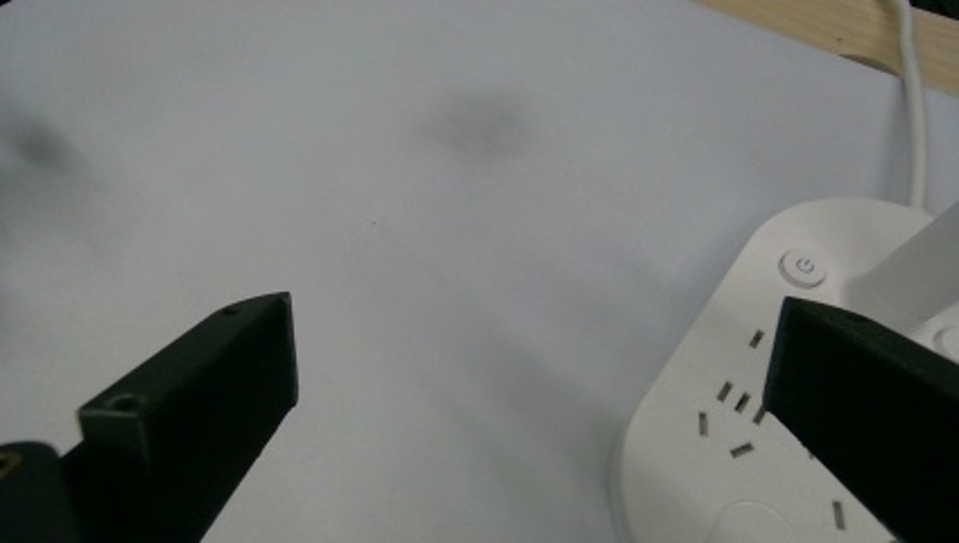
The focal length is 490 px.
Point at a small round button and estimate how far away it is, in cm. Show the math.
Location: (801, 265)
Opposite edges: (787, 253), (817, 283)
Size in pixels = sqrt((817 - 787)^2 + (283 - 253)^2) = 42 px
Real size: about 1.5 cm
Depth = focal length * real size / size in pixels = 490 * 1.5 / 42 = 17.5 cm
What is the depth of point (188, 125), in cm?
31.5
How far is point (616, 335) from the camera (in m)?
0.213
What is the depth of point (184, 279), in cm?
25.7
